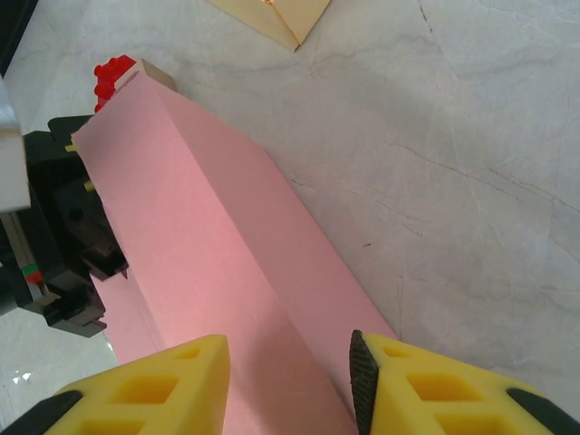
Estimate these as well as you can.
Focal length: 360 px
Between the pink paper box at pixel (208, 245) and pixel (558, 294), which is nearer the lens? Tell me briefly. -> It looks like the pink paper box at pixel (208, 245) is nearer.
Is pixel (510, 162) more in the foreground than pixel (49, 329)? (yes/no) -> Yes
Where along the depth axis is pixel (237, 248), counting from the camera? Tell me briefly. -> The depth is 9.8cm.
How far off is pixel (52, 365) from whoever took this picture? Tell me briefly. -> Looks like 29.5cm.
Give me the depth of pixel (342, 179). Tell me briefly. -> Roughly 20.3cm from the viewpoint.
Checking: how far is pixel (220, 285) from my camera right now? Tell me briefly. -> The camera is 9.9cm from pixel (220, 285).
